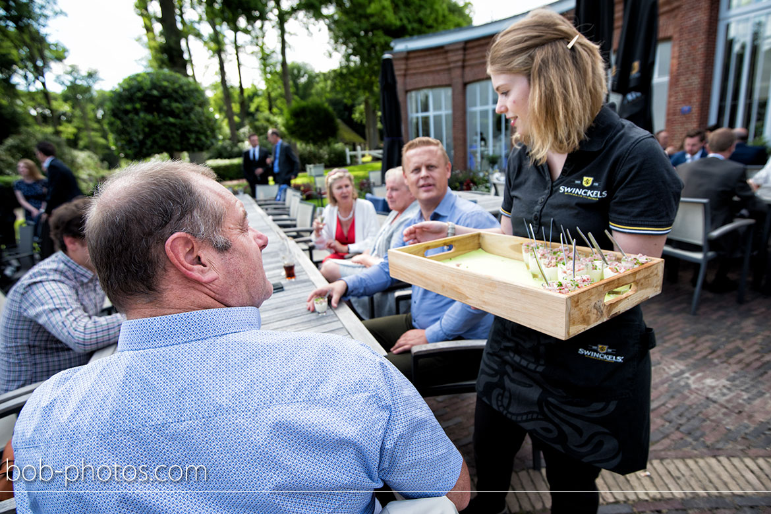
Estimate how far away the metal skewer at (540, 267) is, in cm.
136.4
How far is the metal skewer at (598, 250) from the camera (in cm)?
134.4
